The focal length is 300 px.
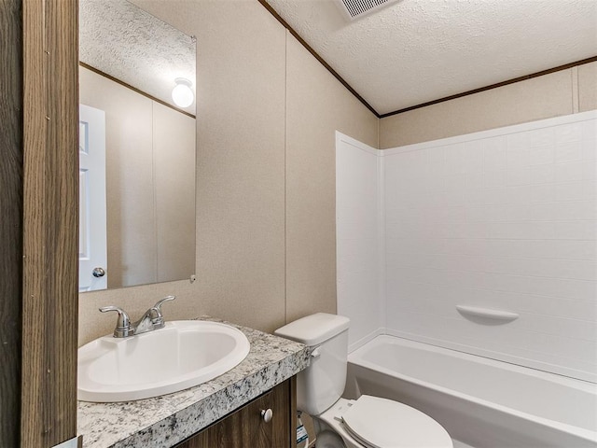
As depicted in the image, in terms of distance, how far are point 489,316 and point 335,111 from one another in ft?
6.07

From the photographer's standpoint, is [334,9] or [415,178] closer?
[334,9]

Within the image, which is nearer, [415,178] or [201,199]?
[201,199]

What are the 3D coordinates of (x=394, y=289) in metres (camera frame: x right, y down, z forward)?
(0.84, 0.58, 2.65)

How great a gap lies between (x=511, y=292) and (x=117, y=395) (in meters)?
2.41

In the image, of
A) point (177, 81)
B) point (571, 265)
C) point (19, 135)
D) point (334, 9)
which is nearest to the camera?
point (19, 135)

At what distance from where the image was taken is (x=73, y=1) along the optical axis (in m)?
0.36

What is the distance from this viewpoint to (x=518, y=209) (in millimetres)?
2109

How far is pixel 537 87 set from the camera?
2100mm

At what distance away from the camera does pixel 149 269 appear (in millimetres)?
1072

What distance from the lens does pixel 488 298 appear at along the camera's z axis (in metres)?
2.22

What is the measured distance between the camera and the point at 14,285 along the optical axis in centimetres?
32

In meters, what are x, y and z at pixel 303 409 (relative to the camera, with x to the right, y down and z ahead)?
(0.02, 0.89, 1.46)

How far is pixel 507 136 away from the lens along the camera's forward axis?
7.07 ft

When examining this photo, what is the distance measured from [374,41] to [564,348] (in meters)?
2.27

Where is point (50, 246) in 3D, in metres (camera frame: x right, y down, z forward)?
(-0.28, 0.03, 0.34)

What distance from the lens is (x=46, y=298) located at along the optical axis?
338 mm

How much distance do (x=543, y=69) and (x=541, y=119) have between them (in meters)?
0.35

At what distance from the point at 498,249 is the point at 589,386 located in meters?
0.92

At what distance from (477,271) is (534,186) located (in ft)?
2.28

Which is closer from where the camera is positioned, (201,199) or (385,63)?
(201,199)

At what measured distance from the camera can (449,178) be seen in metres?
2.39

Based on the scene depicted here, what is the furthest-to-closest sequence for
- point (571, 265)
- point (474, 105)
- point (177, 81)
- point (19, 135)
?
1. point (474, 105)
2. point (571, 265)
3. point (177, 81)
4. point (19, 135)
